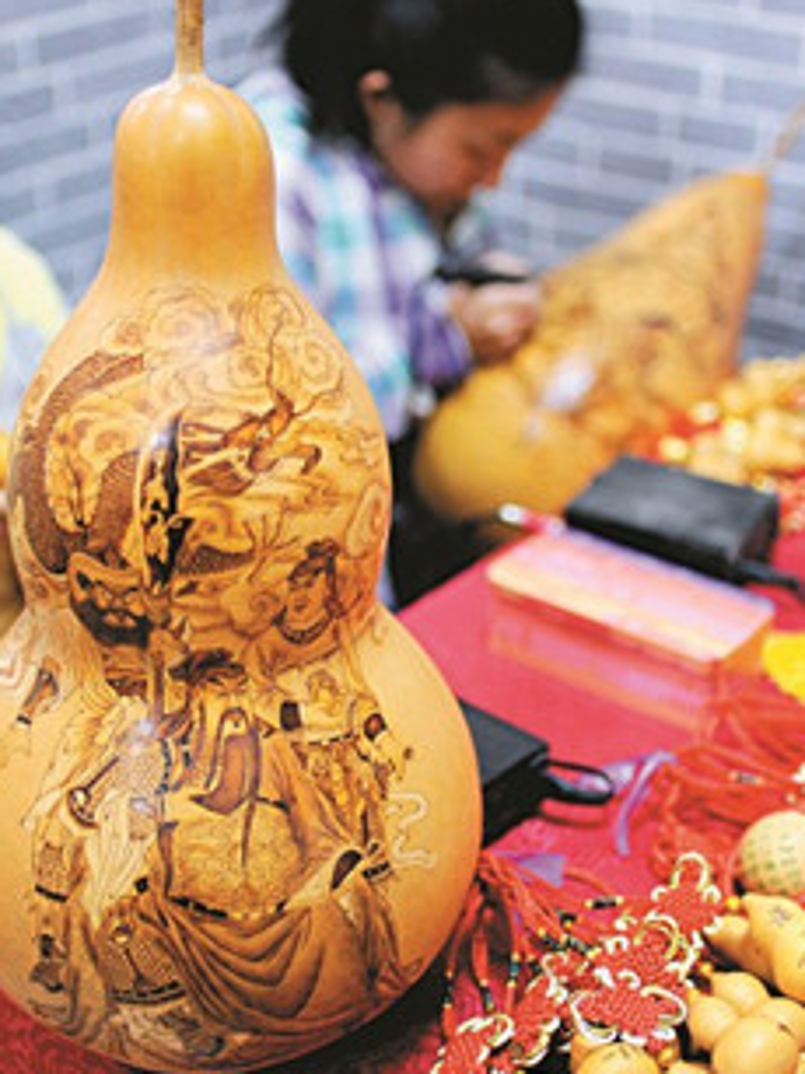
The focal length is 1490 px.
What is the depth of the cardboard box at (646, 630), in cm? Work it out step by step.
Edges: (486, 567), (755, 668)
Physical span ≈ 19.4 cm
Apparent span = √((755 − 486)² + (668 − 567)²) = 287 px
Distance from the camera = focal length × physical span ÷ apparent span = 1490 × 19.4 ÷ 287 = 100.7 cm
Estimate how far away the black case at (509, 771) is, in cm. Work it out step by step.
Edges: (462, 700), (486, 843)
Physical span ≈ 8.4 cm
Apparent span = √((486 − 462)² + (843 − 700)²) = 145 px
Distance from the camera = focal length × physical span ÷ apparent span = 1490 × 8.4 ÷ 145 = 86.3 cm
